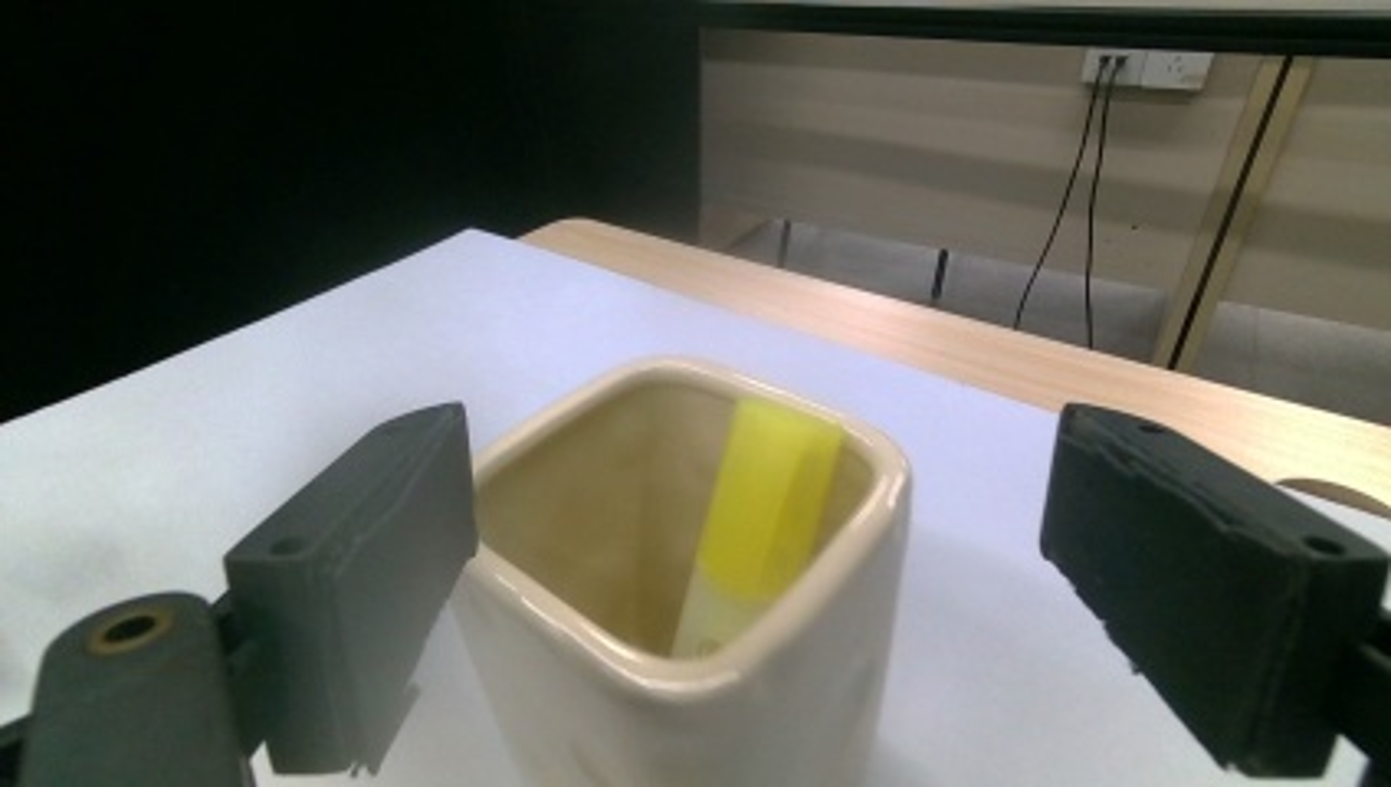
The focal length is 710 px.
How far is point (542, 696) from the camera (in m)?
0.135
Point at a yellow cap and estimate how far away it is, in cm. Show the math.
Position in the image: (785, 441)
Edges: (744, 594), (793, 410)
Span in pixels = sqrt((793 - 744)^2 + (594 - 410)^2) = 190 px
True span ≈ 4.1 cm
Distance from the camera = focal length * true span / span in pixels = 710 * 4.1 / 190 = 15.3 cm
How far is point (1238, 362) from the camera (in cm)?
147.8
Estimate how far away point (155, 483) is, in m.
0.327
